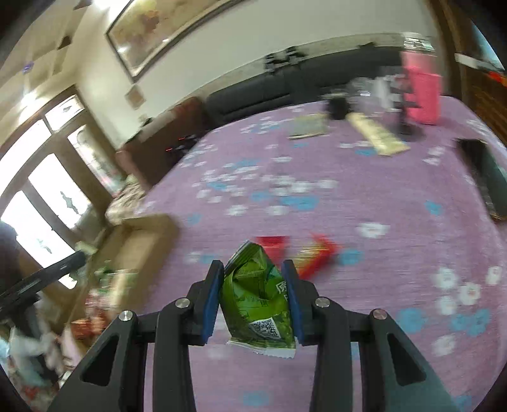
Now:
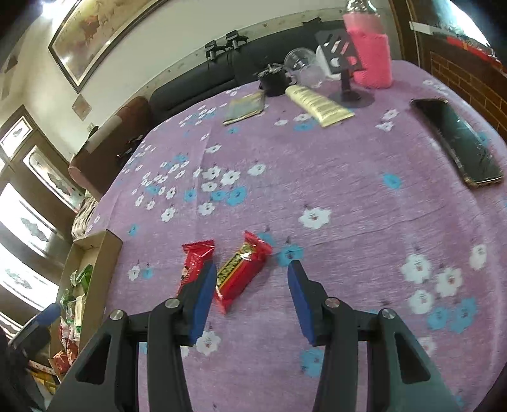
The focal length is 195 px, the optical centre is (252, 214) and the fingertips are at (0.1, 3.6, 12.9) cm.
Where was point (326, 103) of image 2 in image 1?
[384, 133]
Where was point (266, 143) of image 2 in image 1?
[331, 161]
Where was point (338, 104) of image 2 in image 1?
[394, 136]
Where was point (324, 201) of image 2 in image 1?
[379, 217]
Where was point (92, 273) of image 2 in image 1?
[147, 251]
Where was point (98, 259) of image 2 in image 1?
[155, 239]
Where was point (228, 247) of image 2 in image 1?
[296, 245]
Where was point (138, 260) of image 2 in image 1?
[197, 247]
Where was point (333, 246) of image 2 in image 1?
[383, 253]
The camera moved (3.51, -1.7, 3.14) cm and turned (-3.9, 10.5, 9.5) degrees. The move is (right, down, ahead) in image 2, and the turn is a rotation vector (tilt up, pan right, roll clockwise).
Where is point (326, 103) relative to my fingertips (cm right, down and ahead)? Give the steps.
In image 1: (384, 133)
Lens distortion: too large to triangulate
Depth ≈ 23.1 cm
Right of the camera ≈ 10.5 cm
Down from the camera ≈ -15.9 cm
From the fingertips = (right, down, depth) − fingertips = (10.5, -15.9, 23.1) − (0.1, 3.6, 12.9) = (10.4, -19.5, 10.2) cm
Between the fingers? no
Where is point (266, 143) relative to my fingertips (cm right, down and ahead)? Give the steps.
In image 1: (331, 161)
Lens distortion: too large to triangulate
Depth ≈ 25.2 cm
Right of the camera ≈ 1.8 cm
Down from the camera ≈ -9.7 cm
From the fingertips = (right, down, depth) − fingertips = (1.8, -9.7, 25.2) − (0.1, 3.6, 12.9) = (1.7, -13.3, 12.3) cm
Between the fingers? no
